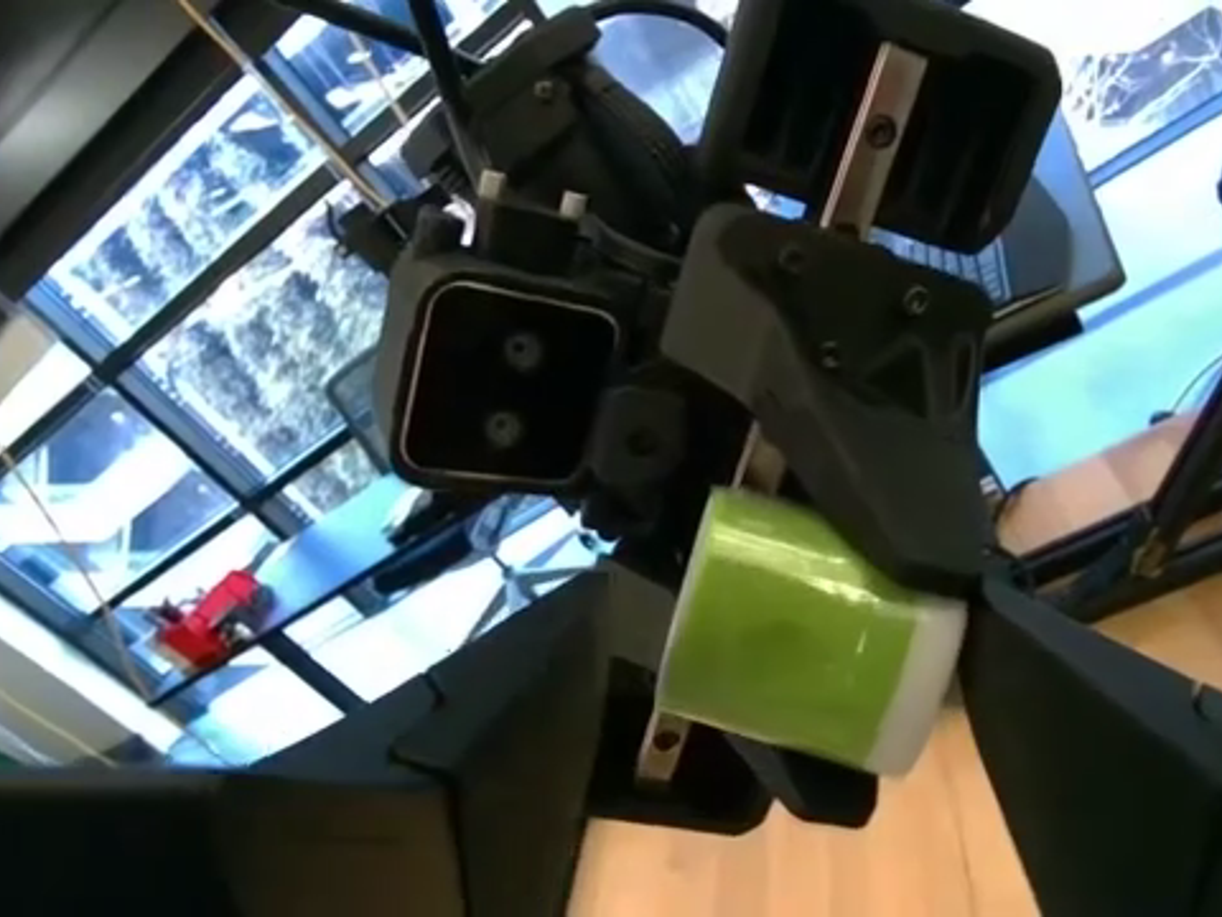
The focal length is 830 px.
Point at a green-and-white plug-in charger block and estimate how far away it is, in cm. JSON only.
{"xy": [810, 650], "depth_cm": 10.2}
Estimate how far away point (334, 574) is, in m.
2.22
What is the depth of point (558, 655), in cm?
8.2
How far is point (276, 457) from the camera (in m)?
3.87
